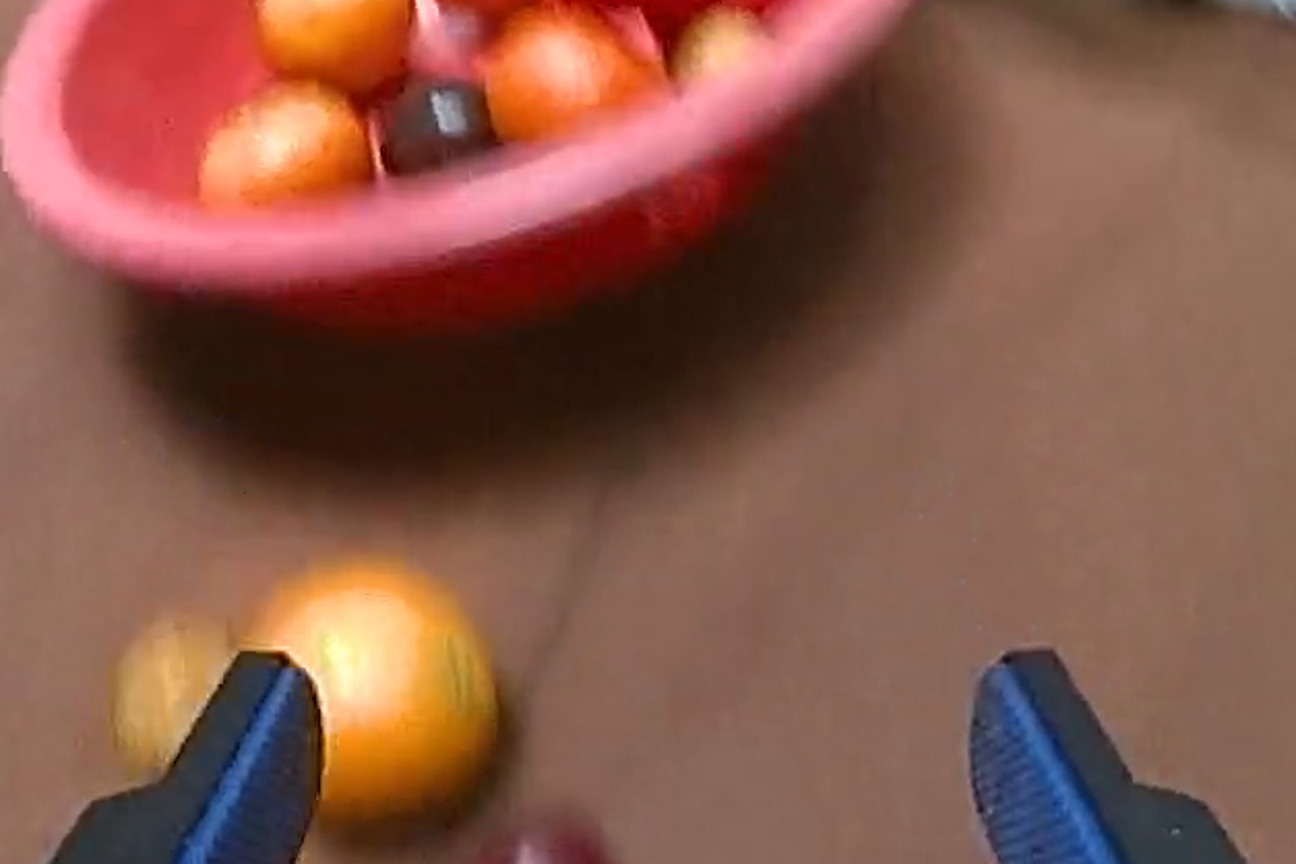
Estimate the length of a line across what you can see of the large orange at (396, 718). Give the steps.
Physical size ≈ 3.8 cm
Opposite edges: (331, 567), (439, 816)
Apparent size = sqrt((439 - 331)^2 + (816 - 567)^2) = 271 px
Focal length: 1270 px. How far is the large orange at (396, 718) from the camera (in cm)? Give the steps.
Distance from the camera = focal length * physical size / apparent size = 1270 * 3.8 / 271 = 17.8 cm
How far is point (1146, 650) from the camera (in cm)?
17.4
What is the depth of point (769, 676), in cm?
18.4
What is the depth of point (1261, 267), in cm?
21.6
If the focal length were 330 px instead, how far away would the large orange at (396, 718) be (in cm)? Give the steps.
Distance from the camera = focal length * physical size / apparent size = 330 * 3.8 / 271 = 4.6 cm
